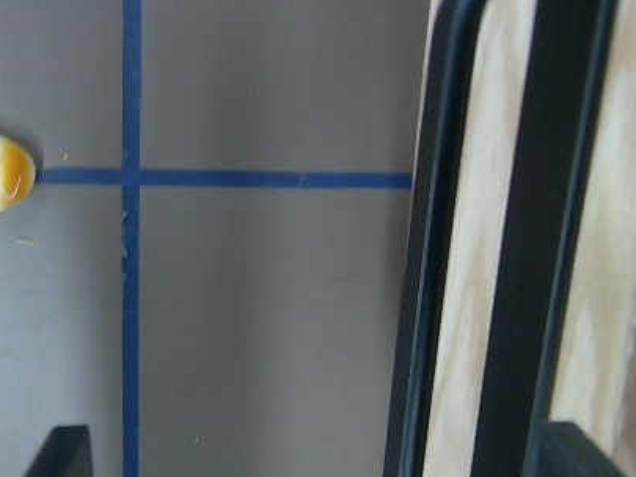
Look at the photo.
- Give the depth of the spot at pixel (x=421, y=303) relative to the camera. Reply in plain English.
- The spot at pixel (x=421, y=303) sits about 19.0 centimetres away.
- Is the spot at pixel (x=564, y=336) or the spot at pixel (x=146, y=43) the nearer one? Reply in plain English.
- The spot at pixel (x=564, y=336), by the look of it.
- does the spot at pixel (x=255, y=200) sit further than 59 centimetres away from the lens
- Nope
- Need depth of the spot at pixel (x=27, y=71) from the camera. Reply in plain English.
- It's about 38.0 centimetres away.
